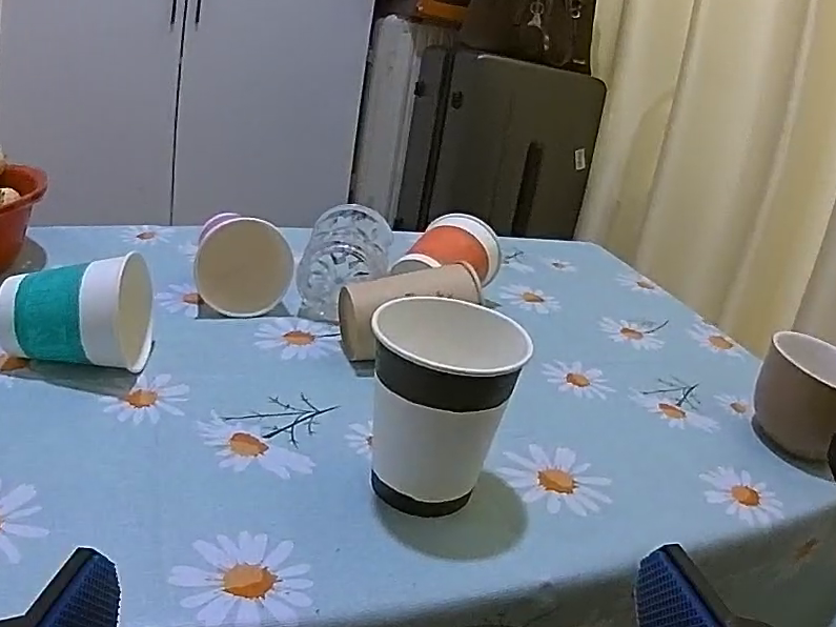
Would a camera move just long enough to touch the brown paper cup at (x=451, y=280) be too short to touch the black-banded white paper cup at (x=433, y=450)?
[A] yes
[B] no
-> [B]
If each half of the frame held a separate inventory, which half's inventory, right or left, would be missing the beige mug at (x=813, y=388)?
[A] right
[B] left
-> [B]
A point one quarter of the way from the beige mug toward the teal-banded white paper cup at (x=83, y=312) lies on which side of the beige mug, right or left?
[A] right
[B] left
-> [B]
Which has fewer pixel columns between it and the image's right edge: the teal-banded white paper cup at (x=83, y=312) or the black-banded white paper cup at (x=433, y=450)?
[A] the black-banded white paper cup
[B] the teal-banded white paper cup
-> [A]
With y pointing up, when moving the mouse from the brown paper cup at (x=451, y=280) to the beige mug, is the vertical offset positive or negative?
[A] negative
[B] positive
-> [A]
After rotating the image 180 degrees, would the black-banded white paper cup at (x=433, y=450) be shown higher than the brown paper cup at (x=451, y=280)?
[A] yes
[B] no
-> [A]
